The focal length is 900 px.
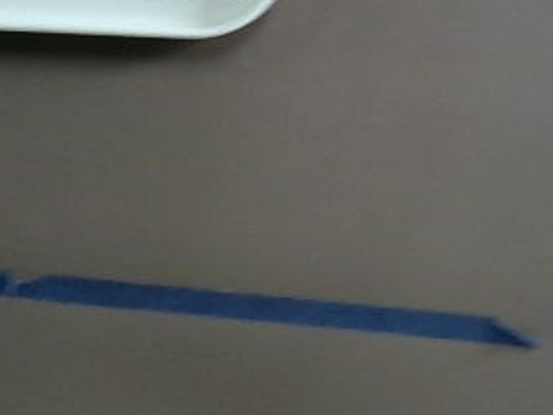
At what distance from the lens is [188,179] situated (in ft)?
1.103

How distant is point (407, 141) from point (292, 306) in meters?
0.074

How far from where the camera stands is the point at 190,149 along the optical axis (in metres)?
0.335

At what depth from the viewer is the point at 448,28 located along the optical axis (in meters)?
0.329

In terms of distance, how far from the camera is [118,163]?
33.7 cm

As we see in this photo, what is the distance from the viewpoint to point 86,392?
13.49 inches

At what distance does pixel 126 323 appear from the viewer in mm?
340

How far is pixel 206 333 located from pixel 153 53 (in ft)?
0.344

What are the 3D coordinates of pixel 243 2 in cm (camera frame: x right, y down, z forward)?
(-1.2, -7.5, 32.7)

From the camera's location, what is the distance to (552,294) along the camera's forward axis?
1.091 ft

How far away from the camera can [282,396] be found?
13.36 inches

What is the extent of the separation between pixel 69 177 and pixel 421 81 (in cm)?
13.5

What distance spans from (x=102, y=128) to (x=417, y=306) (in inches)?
5.25

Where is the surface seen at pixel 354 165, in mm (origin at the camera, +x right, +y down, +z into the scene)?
(29, -16, 333)

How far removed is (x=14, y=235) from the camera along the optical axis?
0.340 m

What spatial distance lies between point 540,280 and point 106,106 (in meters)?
0.173

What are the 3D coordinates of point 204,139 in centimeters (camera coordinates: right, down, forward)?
(-2.7, -2.5, 33.5)

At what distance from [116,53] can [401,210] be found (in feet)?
0.395
